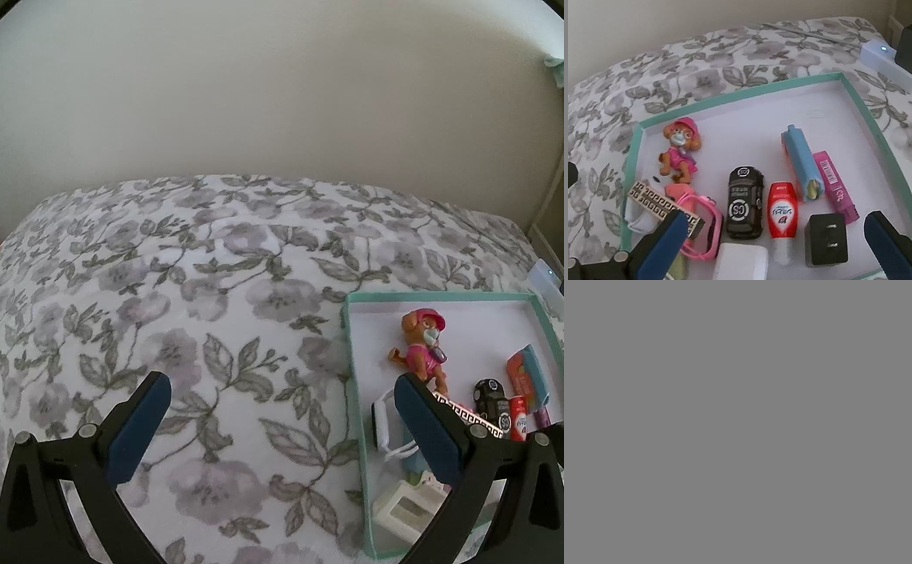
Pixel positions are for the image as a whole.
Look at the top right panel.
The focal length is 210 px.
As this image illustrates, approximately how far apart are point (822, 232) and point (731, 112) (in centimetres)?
19.6

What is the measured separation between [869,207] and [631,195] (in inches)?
8.97

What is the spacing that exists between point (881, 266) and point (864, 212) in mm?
115

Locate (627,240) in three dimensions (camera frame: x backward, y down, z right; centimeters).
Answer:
(-19.4, 10.6, -12.9)

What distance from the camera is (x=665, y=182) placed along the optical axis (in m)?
0.246

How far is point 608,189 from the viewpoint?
0.271 m

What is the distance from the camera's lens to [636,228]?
18.9 cm

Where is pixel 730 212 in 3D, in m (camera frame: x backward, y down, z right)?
(-0.178, 0.062, -0.010)

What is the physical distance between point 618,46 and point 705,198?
0.564 meters

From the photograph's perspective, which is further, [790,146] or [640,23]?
[640,23]

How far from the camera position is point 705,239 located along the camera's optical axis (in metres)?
0.192

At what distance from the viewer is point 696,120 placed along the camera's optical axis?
28.8cm

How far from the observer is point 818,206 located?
0.187 m

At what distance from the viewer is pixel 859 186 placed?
186 mm

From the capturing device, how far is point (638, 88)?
0.367m

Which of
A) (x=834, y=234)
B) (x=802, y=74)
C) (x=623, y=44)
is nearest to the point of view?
(x=834, y=234)

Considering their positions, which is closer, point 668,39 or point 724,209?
point 724,209
